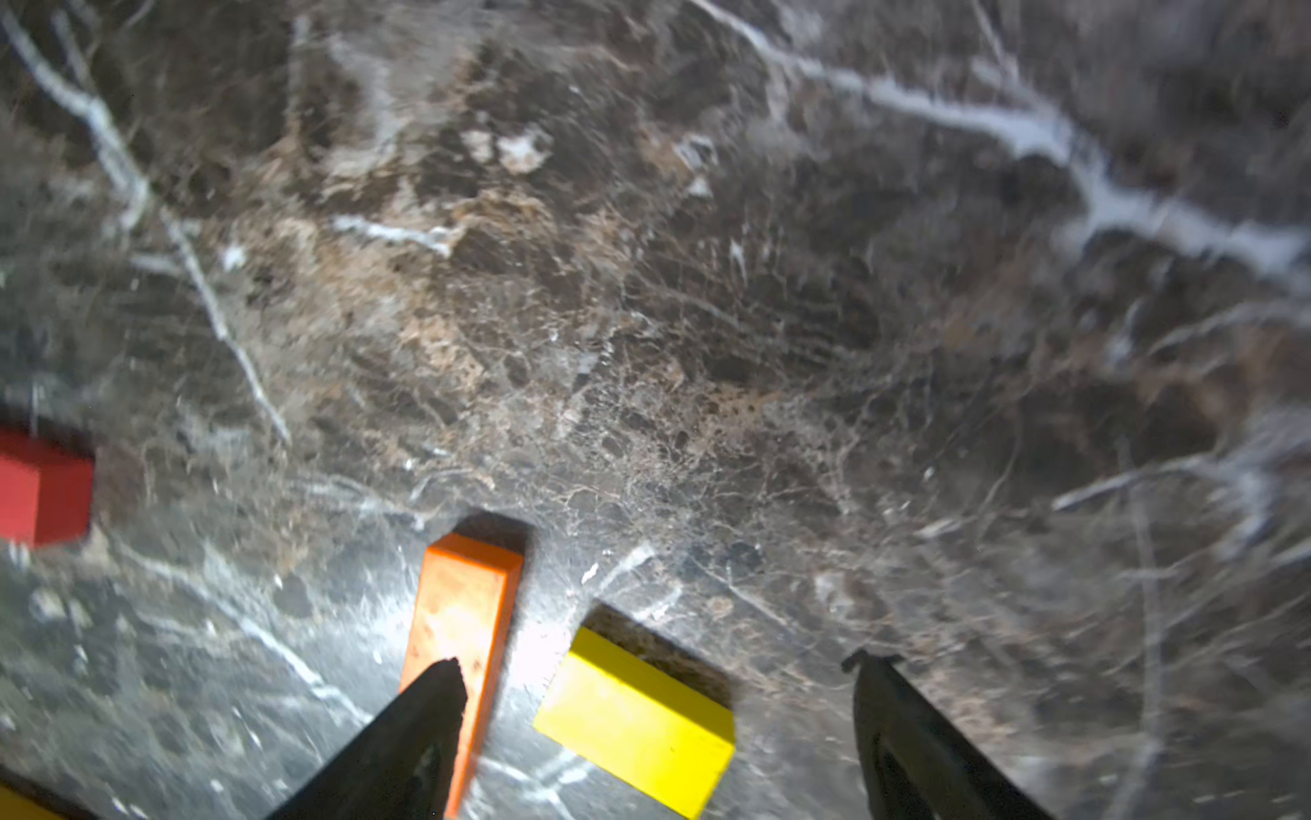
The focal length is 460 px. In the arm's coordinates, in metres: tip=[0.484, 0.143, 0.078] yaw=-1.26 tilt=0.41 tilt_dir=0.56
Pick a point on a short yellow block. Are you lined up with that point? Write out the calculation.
Short yellow block: at (636, 724)
Spot straight below the gripper: (670, 569)
Error right in the image: about -0.010 m
Error up in the image: about -0.044 m
Image right, in the arm's axes = (cos(yaw), sin(yaw)) = (cos(-1.26), sin(-1.26)) = (0.306, -0.952)
Image up, in the arm's axes = (-sin(yaw), cos(yaw)) = (0.952, 0.306)
Move = error right * image right + error up * image up = -0.010 * (0.306, -0.952) + (-0.044) * (0.952, 0.306) = (-0.045, -0.004) m
Target = tip + move = (0.484, 0.143) + (-0.045, -0.004) = (0.439, 0.139) m
Length of the move = sqrt((-0.045)^2 + (-0.004)^2) = 0.045 m
Lined up (within 0.02 m)? 0.045 >= 0.02, so no
